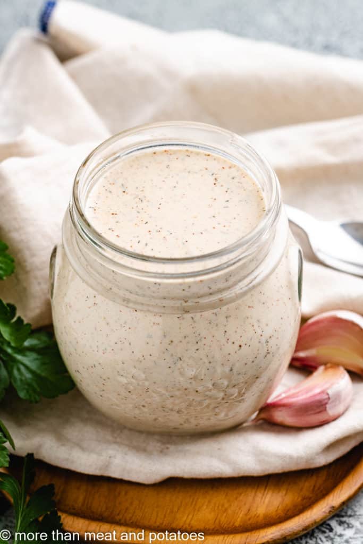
The creamy white dressing at pixel [174, 342] is roughly 8.1 centimetres across.
The clear glass jar at pixel [177, 305] measures 8.1 centimetres across.
The longest visible dimension of the jar lip is 6.7 centimetres.
The estimated length of the jar mouth is 7.0 centimetres.
